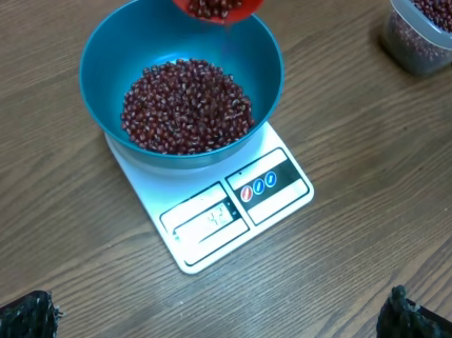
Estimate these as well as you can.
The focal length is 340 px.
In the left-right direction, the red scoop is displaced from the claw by 1 cm to the right.
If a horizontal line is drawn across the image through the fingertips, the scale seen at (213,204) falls above it.
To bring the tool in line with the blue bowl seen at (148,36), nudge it left.
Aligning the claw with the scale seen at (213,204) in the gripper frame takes 1 cm to the left and 8 cm down.
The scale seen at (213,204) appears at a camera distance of 33 cm.
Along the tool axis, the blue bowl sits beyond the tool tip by 29 cm.
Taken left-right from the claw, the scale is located 1 cm to the left.
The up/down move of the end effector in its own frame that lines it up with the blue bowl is 6 cm up.
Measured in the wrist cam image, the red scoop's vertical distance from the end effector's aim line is 8 cm up.
